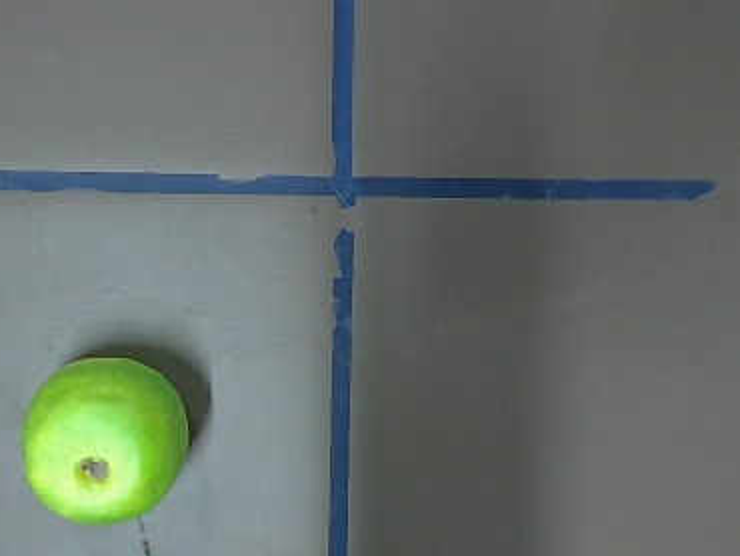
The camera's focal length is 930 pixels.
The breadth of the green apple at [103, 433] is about 7.7 centimeters.
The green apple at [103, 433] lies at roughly 42.0 centimeters from the camera.
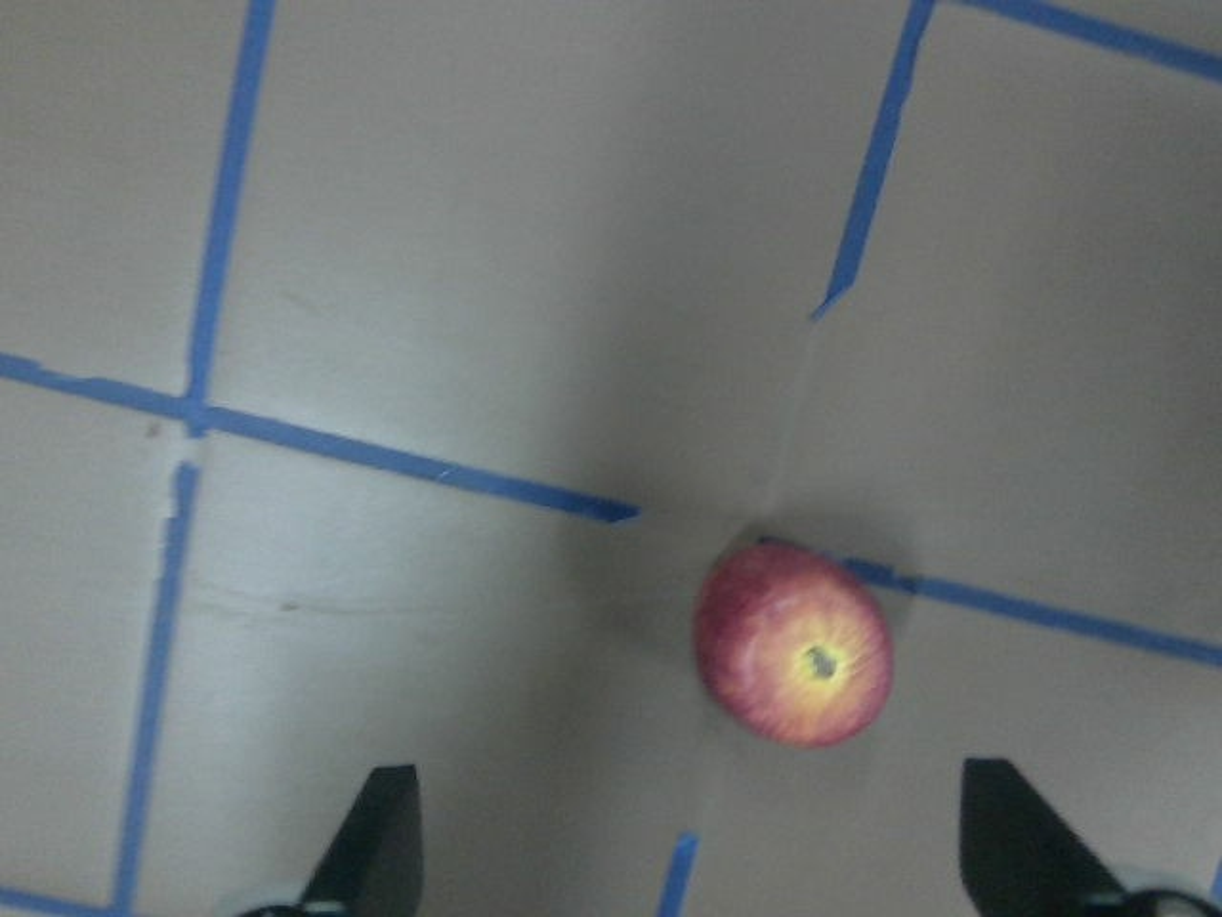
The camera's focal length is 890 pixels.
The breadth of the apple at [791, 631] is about 7.1 centimeters.
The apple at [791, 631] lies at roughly 31.8 centimeters from the camera.
